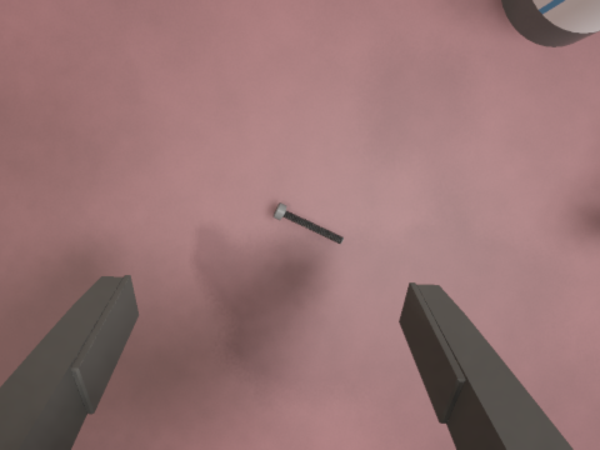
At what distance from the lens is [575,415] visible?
200 millimetres

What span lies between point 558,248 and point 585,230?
0.016m

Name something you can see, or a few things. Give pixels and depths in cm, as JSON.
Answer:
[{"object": "bolt", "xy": [305, 223], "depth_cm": 16.6}]

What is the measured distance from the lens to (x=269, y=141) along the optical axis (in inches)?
6.52

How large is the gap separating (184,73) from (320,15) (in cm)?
6.6

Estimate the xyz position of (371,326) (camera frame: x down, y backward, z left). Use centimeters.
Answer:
(4.9, -17.9, -3.3)

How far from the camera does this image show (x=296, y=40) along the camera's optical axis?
0.164 m

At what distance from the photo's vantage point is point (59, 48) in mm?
149

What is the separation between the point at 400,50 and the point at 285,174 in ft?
0.253

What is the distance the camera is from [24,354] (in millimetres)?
155

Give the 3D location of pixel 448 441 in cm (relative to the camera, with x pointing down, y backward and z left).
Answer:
(10.8, -19.0, -7.3)

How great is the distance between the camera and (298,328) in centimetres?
17.4

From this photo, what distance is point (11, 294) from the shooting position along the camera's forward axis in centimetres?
15.2

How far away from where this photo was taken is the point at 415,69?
17.4 centimetres
